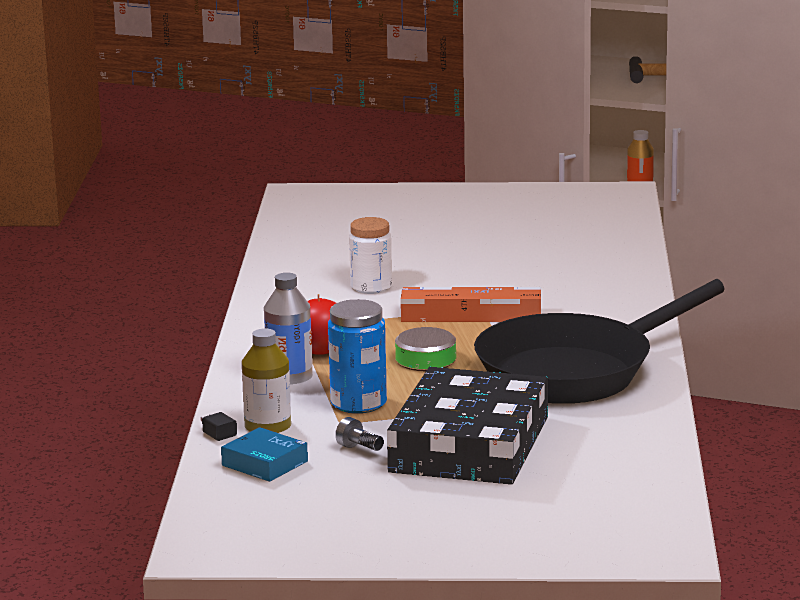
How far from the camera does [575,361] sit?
330.0 centimetres

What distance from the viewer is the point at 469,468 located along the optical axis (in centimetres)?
295.5

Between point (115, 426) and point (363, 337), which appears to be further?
point (115, 426)

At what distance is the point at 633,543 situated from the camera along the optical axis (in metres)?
2.795

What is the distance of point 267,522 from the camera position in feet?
9.402

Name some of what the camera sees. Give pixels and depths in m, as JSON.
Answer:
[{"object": "charger", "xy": [219, 426], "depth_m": 3.081}, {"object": "bolt", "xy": [356, 435], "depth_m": 3.038}]

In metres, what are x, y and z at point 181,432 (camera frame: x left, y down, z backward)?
(0.438, 0.265, -4.767)

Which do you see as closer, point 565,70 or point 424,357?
point 424,357

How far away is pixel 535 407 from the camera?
3048mm

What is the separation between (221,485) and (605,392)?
0.552m

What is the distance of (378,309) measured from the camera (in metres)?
3.134

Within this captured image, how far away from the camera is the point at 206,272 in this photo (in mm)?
5617

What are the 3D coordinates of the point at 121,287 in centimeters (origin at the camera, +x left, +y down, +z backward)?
(64.8, -2.9, -553.6)

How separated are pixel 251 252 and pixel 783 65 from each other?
4.327 feet

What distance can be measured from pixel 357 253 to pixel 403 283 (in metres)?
0.102

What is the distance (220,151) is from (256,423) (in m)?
3.452

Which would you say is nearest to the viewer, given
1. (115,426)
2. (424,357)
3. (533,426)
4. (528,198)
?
(533,426)

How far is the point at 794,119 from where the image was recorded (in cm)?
459.2
